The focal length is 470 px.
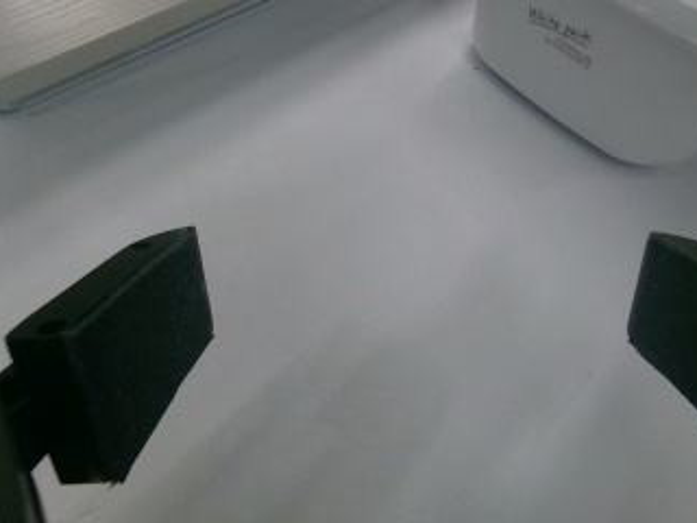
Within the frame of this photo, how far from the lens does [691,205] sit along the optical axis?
16.4cm

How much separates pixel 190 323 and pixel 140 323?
0.01 metres

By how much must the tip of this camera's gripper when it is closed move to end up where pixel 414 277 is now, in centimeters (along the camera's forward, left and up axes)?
(4.0, -0.2, -0.3)

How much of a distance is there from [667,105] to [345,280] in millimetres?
118

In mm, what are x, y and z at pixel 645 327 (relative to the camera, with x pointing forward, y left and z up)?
(85, -56, -13)

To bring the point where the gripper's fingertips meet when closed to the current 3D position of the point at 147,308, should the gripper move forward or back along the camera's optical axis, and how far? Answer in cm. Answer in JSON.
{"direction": "back", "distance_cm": 3.0}

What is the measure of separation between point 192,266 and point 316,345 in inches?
2.19

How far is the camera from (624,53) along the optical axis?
142 millimetres

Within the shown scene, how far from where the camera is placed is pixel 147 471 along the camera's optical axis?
124 millimetres

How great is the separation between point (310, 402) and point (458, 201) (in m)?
0.09

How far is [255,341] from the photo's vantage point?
14.1 cm

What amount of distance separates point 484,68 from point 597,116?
0.06 meters

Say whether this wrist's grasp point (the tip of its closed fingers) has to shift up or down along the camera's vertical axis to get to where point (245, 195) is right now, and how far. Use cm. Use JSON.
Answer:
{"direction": "up", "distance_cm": 2.5}

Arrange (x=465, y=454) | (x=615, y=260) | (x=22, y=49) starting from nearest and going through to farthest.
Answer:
(x=465, y=454) < (x=615, y=260) < (x=22, y=49)

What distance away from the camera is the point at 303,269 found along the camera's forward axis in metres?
0.15

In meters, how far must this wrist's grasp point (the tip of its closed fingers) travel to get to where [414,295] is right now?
0.04

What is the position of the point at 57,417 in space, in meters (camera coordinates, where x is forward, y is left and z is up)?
(0.067, 0.039, -0.021)

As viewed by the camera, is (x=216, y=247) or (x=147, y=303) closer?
(x=147, y=303)

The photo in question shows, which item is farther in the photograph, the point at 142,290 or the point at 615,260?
the point at 615,260

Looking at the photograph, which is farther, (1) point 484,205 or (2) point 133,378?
(1) point 484,205

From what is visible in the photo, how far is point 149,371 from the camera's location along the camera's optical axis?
80mm

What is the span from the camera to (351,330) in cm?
14.2

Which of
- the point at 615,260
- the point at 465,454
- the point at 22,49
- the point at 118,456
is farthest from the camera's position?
the point at 22,49

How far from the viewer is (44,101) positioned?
191mm

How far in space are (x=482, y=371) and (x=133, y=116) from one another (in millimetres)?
158

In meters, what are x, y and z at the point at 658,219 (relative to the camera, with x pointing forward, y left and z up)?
(0.161, -0.112, 0.015)

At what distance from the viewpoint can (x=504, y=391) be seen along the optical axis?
0.13 metres
